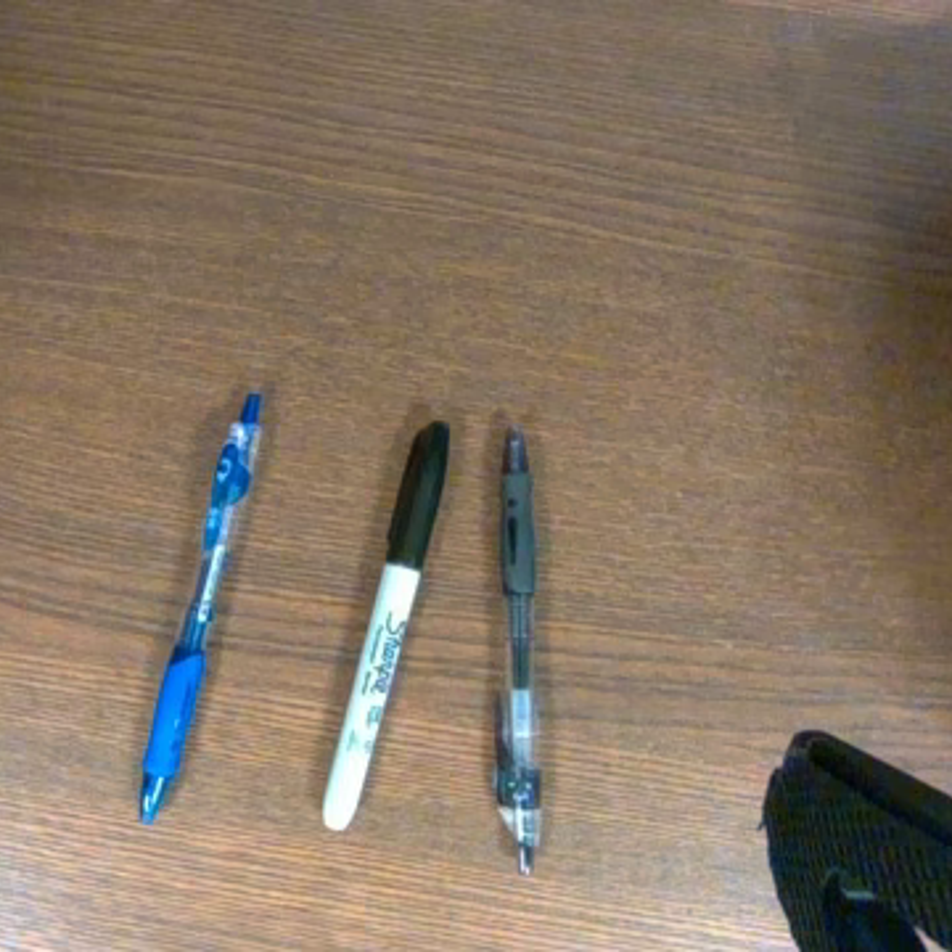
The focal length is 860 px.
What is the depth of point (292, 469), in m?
0.297
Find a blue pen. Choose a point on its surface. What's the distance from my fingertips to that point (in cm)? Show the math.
Where the fingertips would meet: at (358, 781), depth ≈ 9.5 cm
Blue pen: at (181, 691), depth ≈ 27.6 cm
Forward = object depth - fingertip depth = 27.6 - 9.5 = 18.1 cm
Right of the fingertips ≈ -5.9 cm
Down from the fingertips ≈ 3.5 cm
Straight-line distance = sqrt(forward^2 + right^2 + down^2) = sqrt(18.1^2 + (-5.9)^2 + 3.5^2) = 19.4 cm
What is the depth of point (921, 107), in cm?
32.0
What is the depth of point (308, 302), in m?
0.307
